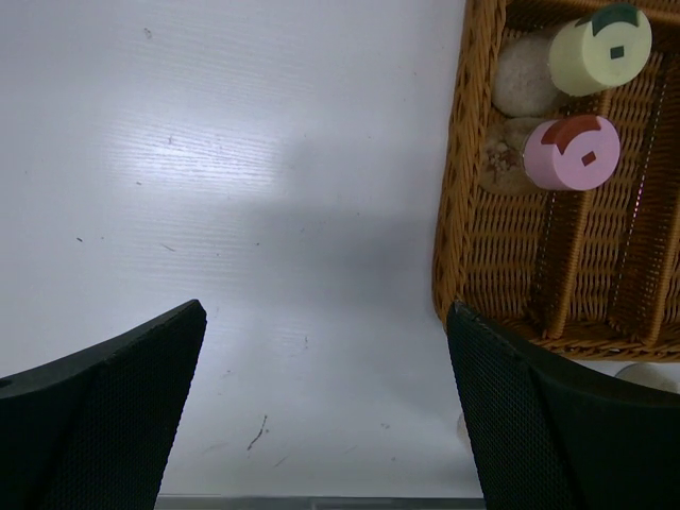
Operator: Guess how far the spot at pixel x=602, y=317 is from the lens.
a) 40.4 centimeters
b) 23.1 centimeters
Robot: a
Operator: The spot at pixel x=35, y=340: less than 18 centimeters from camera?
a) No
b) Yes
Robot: a
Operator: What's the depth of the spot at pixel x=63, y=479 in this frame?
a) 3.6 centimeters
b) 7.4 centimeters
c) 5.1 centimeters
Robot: b
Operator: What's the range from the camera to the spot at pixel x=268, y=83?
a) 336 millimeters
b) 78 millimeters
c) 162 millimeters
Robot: a
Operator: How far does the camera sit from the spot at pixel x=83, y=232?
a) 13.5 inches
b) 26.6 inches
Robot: a
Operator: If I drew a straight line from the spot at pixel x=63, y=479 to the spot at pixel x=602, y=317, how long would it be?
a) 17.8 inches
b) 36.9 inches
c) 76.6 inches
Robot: a
